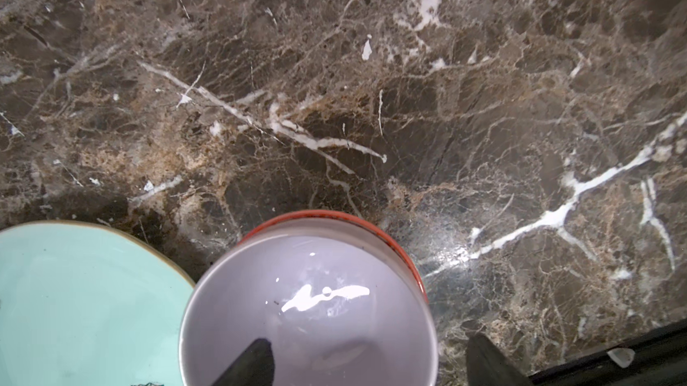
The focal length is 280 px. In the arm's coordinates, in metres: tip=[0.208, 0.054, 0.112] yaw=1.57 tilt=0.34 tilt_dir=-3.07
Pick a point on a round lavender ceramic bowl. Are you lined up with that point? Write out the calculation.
Round lavender ceramic bowl: pixel (318, 286)
Spot straight below the gripper: (371, 250)
Offset right in the picture ≈ -0.031 m
Offset up in the picture ≈ -0.008 m
Picture right, in the arm's axes = (cos(yaw), sin(yaw)) = (cos(1.57), sin(1.57)) = (0.001, 1.000)
Picture up, in the arm's axes = (-sin(yaw), cos(yaw)) = (-1.000, 0.001)
Move = offset right * picture right + offset up * picture up = -0.031 * (0.001, 1.000) + (-0.008) * (-1.000, 0.001) = (0.008, -0.031) m
Target = tip + move = (0.208, 0.054) + (0.008, -0.031) = (0.216, 0.023) m
Length of the move = sqrt(0.008^2 + (-0.031)^2) = 0.032 m
Lined up (within 0.02 m)? 0.032 >= 0.02, so no
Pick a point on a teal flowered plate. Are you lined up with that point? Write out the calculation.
Teal flowered plate: pixel (83, 298)
Spot straight below the gripper: (371, 250)
Offset right in the picture ≈ -0.211 m
Offset up in the picture ≈ -0.033 m
Picture right, in the arm's axes = (cos(yaw), sin(yaw)) = (cos(1.57), sin(1.57)) = (0.001, 1.000)
Picture up, in the arm's axes = (-sin(yaw), cos(yaw)) = (-1.000, 0.001)
Move = offset right * picture right + offset up * picture up = -0.211 * (0.001, 1.000) + (-0.033) * (-1.000, 0.001) = (0.033, -0.211) m
Target = tip + move = (0.208, 0.054) + (0.033, -0.211) = (0.241, -0.157) m
Length of the move = sqrt(0.033^2 + (-0.211)^2) = 0.214 m
Lined up (within 0.02 m)? 0.214 >= 0.02, so no
